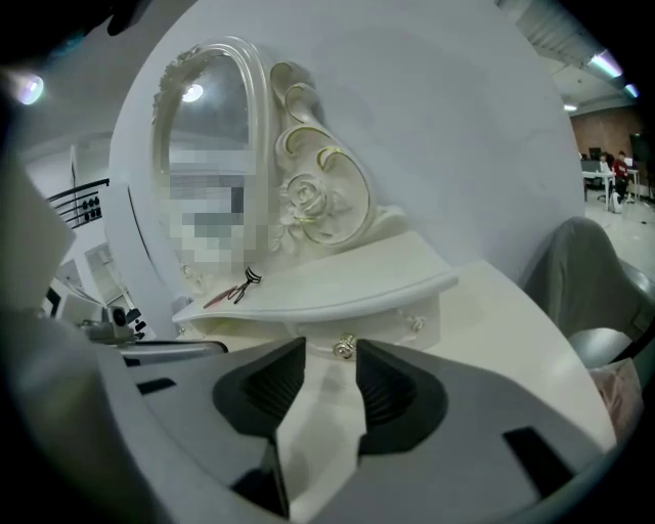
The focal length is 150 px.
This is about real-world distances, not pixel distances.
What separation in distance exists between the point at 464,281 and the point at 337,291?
0.197 meters

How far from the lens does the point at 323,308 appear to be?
0.115 m

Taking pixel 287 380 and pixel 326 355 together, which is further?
pixel 326 355

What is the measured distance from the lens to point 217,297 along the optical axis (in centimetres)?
28.3

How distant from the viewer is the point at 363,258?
0.179m

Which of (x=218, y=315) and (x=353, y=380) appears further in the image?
(x=218, y=315)

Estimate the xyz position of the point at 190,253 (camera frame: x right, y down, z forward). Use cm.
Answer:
(-40.8, -2.8, 36.6)

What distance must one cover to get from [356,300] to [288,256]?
0.646 feet

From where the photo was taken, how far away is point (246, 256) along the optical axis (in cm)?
29.6

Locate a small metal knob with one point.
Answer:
[346,349]

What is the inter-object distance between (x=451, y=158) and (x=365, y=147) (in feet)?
0.417

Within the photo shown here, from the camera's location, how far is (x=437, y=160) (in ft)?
0.554

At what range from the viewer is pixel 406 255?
13.9 cm

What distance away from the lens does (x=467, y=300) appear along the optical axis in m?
0.155

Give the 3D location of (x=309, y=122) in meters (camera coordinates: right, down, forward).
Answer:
(-0.027, -0.196, 0.171)

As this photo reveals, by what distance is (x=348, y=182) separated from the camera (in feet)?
0.628

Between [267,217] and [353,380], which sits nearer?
[353,380]

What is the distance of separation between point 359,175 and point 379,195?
5.2 centimetres
